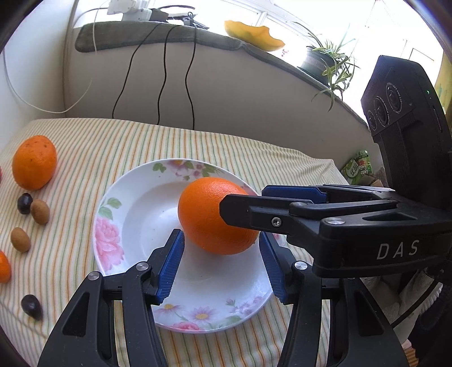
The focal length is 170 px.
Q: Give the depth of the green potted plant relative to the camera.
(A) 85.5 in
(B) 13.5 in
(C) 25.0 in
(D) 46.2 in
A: B
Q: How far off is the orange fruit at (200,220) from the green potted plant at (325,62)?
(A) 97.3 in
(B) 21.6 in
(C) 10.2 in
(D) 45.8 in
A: B
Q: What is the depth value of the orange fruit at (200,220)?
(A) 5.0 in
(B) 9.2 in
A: A
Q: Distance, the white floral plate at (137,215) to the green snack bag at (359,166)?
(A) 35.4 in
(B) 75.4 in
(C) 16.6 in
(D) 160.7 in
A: A
